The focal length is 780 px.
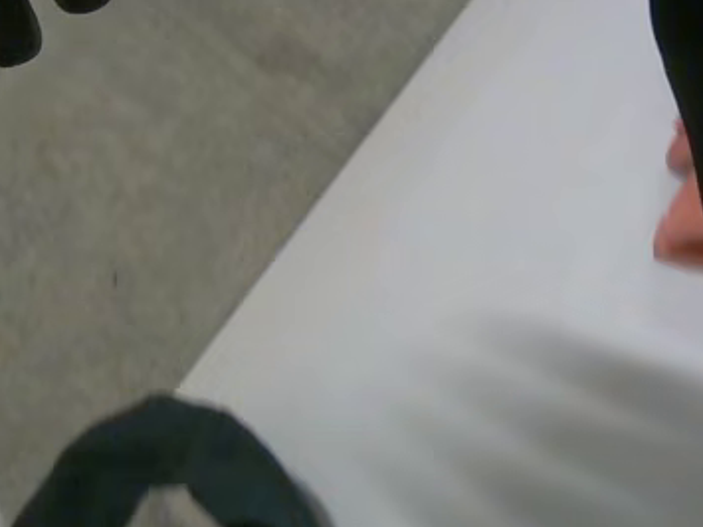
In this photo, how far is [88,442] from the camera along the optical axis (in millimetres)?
370

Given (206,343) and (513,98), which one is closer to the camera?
(513,98)

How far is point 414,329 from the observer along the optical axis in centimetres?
39.4

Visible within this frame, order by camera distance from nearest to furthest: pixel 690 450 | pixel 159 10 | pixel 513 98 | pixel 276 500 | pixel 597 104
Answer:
pixel 690 450 → pixel 276 500 → pixel 597 104 → pixel 513 98 → pixel 159 10

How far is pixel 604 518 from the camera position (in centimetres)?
23.4

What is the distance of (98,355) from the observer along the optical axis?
0.645 metres

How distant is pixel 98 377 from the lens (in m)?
0.647

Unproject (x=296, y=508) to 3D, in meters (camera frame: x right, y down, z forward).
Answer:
(-0.021, 0.091, 0.291)

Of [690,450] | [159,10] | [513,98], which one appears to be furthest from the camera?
[159,10]

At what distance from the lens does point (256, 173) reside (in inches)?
26.62

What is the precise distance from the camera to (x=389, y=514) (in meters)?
0.313

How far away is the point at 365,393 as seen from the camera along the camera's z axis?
392 mm

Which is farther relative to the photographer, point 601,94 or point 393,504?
point 601,94

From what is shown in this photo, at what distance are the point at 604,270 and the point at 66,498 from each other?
0.268 meters

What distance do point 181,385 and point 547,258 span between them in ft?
1.348

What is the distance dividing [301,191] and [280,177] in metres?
0.024

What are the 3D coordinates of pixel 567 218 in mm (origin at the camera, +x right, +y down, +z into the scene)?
(95, -20, 349)

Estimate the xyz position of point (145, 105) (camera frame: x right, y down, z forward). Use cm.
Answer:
(-17.2, -13.1, 63.5)

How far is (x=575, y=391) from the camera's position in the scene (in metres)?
0.277

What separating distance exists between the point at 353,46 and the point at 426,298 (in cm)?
36.0

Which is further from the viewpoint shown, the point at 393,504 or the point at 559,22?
the point at 559,22

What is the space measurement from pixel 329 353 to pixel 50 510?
6.71 inches

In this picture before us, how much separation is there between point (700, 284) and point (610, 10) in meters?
0.247
